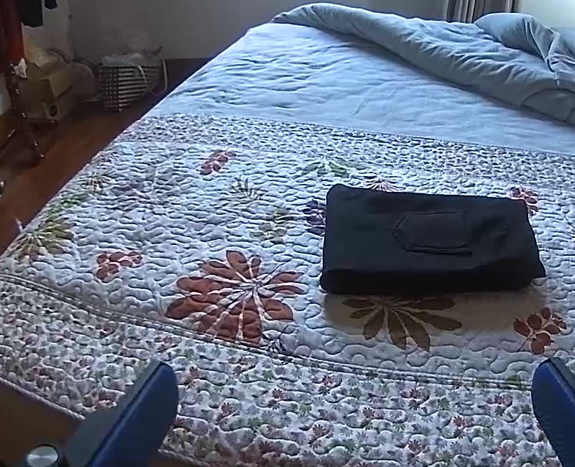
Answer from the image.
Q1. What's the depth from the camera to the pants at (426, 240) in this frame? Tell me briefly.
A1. Depth: 590 millimeters.

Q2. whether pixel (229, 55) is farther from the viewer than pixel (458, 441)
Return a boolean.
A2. true

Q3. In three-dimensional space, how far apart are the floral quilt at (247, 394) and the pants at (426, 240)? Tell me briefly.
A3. That's roughly 319 millimeters.

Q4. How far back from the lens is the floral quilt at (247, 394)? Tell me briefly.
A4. Somewhere near 460 millimeters.

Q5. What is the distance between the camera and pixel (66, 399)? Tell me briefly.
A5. Its depth is about 453 millimeters.

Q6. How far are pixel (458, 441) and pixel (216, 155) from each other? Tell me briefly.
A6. 690 millimeters or so.

